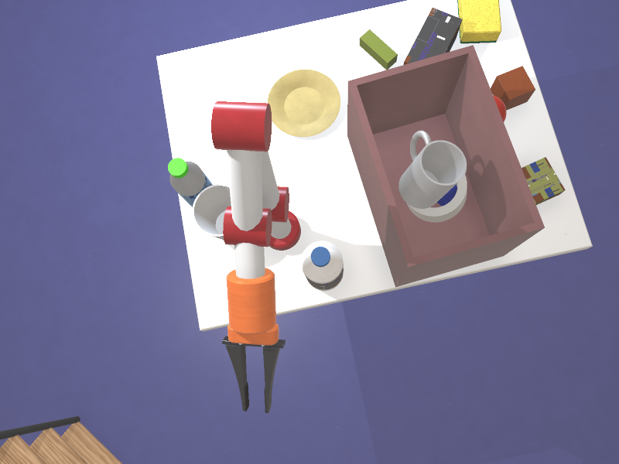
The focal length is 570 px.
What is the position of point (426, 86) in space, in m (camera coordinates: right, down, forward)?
(0.194, -0.241, 0.941)

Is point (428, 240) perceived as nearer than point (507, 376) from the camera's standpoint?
Yes

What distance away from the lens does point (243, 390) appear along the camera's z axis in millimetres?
860

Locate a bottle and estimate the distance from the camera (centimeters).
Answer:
(323, 265), 87.7 centimeters

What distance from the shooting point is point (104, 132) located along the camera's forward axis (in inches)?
82.37

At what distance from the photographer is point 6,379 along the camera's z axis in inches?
75.26

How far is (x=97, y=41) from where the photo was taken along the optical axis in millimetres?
2180

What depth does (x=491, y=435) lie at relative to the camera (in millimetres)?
1774

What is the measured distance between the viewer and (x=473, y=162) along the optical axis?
0.997m

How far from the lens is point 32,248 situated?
2009 mm

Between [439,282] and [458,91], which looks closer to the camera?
[458,91]

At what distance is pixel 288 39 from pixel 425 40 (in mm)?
275

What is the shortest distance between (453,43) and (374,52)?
0.160 metres

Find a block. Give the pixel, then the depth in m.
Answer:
(513, 87), 1.031 m

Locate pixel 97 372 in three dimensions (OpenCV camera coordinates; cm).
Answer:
(-70.7, 46.8, 189.7)

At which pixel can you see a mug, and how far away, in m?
(436, 166), 0.934 m

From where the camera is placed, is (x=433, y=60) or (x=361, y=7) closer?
(x=433, y=60)

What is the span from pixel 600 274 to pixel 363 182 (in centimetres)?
120.3

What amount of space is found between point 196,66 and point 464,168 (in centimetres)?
59.0

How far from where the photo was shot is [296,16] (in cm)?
214.8
